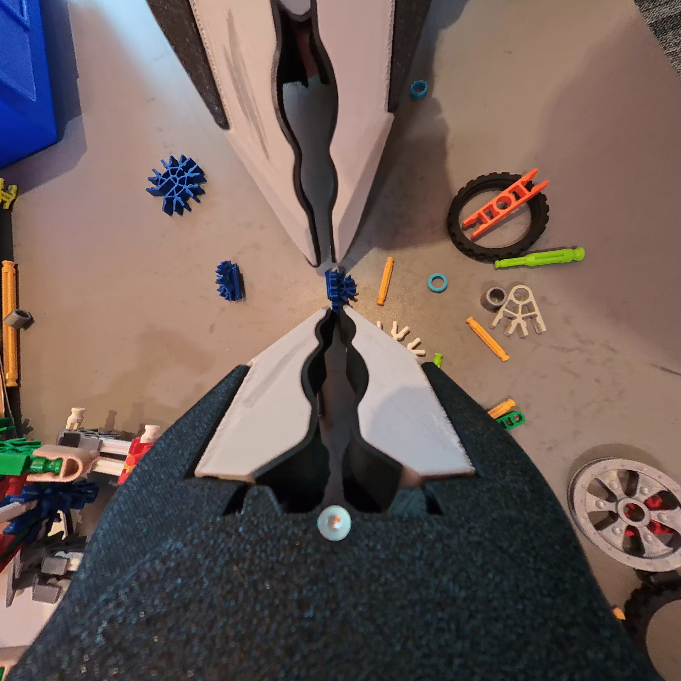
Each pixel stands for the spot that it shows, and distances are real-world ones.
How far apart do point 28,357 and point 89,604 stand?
21.8 centimetres

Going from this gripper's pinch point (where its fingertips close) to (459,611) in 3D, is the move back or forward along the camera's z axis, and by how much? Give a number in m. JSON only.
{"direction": "back", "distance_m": 0.110}

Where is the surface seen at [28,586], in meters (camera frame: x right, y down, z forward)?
(-0.140, 0.110, 0.128)

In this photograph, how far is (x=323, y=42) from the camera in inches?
3.67

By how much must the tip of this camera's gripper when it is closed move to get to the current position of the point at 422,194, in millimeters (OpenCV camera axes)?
(44, -64, 3)

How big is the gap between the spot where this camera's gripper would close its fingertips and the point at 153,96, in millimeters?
207

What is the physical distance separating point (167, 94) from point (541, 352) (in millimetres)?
282

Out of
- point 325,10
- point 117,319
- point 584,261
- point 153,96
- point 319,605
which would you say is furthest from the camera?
point 153,96

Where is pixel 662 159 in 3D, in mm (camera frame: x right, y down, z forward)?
(153, -86, 136)

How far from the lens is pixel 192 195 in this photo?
0.176 m

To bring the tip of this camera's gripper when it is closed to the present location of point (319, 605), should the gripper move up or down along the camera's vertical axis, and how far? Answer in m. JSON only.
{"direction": "down", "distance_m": 0.054}

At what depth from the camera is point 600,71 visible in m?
0.146

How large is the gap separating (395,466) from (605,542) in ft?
0.372

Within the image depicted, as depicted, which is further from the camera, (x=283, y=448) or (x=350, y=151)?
(x=350, y=151)

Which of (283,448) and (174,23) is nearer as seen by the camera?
(283,448)

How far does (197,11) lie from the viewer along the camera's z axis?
89mm

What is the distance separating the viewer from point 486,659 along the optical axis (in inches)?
1.48

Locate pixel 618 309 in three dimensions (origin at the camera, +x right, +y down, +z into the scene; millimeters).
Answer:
(127, -14, 130)

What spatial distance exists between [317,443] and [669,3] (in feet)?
6.151

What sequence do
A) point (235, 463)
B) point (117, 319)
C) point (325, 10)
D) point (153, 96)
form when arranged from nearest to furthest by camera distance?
point (235, 463), point (325, 10), point (117, 319), point (153, 96)

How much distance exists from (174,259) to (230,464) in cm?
15.7

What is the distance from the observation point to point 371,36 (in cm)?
9.3

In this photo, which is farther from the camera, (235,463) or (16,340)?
(16,340)

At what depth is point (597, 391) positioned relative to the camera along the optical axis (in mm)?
127

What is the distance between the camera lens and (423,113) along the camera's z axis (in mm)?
161

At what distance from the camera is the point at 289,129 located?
113 mm

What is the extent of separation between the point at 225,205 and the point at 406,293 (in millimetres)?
123
